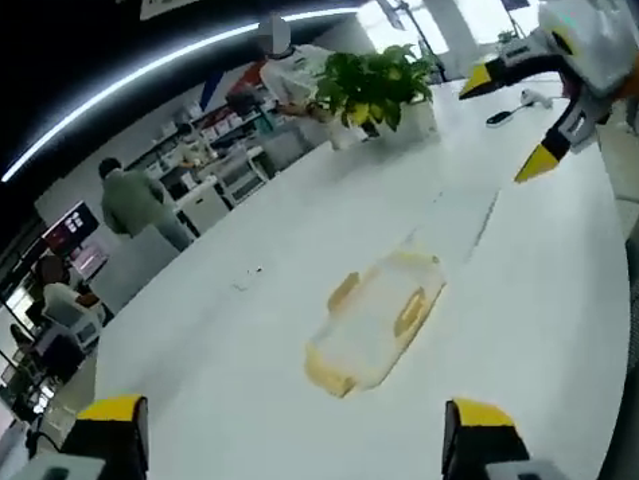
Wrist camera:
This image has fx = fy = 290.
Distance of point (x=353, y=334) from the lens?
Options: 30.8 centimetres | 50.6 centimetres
30.8 centimetres
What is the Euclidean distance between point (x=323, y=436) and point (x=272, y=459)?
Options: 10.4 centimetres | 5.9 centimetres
5.9 centimetres
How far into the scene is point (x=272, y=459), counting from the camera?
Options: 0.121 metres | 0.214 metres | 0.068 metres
0.214 metres
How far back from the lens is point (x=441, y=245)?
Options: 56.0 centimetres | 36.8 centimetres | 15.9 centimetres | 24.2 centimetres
36.8 centimetres
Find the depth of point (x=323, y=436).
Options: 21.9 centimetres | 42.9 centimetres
21.9 centimetres
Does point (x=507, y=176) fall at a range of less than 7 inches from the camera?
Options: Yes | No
No
